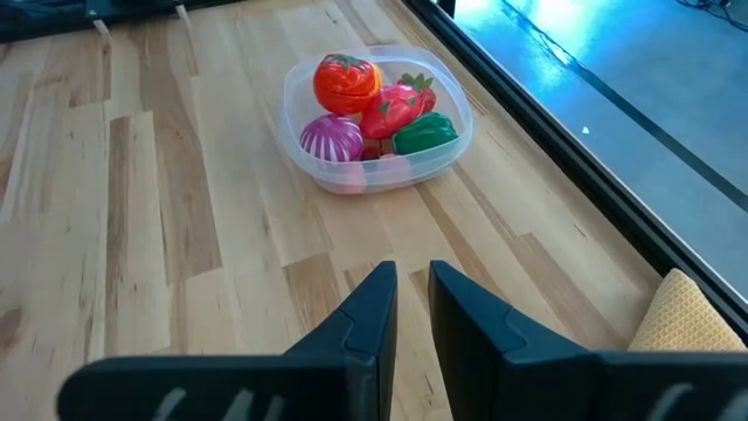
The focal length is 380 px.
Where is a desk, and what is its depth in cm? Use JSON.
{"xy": [177, 235], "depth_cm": 32.1}
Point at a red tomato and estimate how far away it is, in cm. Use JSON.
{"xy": [347, 80], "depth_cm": 33.2}
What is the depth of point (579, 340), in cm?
26.8
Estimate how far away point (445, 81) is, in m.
0.38
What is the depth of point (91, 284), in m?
0.29
